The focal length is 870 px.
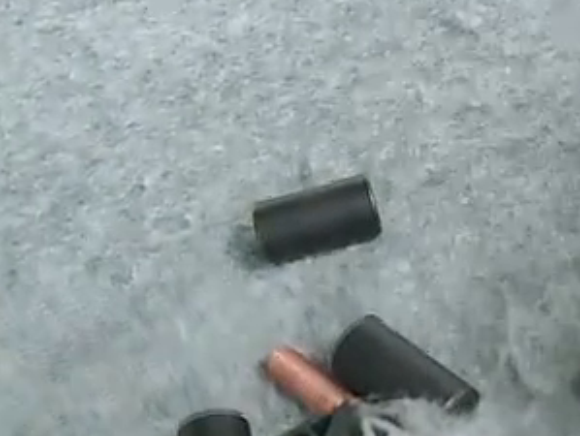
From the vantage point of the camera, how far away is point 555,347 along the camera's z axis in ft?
0.688

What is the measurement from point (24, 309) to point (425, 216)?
12.1cm

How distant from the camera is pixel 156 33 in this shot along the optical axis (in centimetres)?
34.5

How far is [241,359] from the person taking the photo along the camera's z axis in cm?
23.3

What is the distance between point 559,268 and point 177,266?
11.1 centimetres

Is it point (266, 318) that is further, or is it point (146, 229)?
point (146, 229)

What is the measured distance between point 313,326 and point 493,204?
0.206 feet

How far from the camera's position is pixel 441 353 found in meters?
0.218

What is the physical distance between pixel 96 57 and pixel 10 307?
0.115m

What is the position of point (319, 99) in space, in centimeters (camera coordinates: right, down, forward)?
(1.0, -3.9, 29.6)

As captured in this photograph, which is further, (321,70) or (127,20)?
(127,20)

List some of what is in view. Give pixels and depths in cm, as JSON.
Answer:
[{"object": "sleeve", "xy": [400, 365], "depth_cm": 20.2}]

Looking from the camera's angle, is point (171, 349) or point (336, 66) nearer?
point (171, 349)

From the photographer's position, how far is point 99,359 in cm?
24.6

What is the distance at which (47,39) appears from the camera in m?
0.360

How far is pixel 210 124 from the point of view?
30.2 centimetres

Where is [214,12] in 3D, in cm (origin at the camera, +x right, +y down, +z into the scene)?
(-2.8, -7.7, 34.5)

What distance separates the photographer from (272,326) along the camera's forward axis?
0.238 metres
